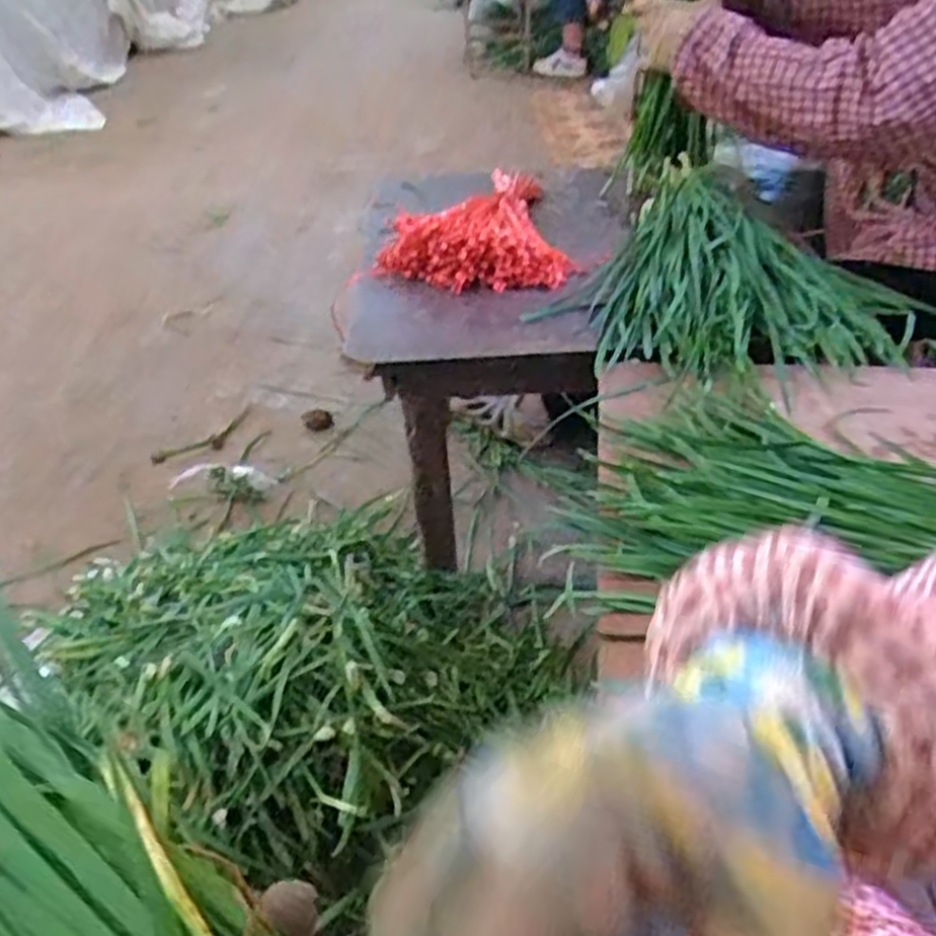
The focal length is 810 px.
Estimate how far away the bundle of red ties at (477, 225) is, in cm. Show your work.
Edges: (373, 271), (581, 271)
Actual size: about 26.6 cm
Apparent size = 581 - 373 = 208 px
Distance from the camera = focal length * actual size / apparent size = 810 * 26.6 / 208 = 103.6 cm
